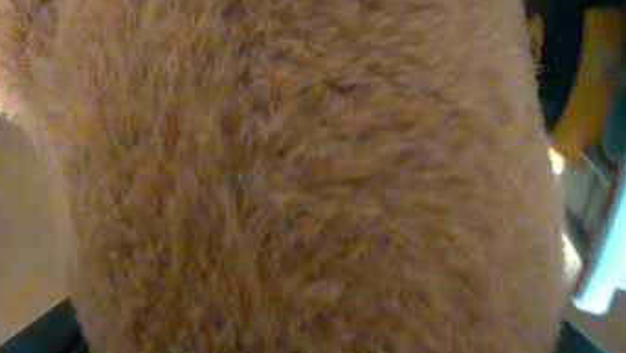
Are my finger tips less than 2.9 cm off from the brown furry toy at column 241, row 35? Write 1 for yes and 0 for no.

0

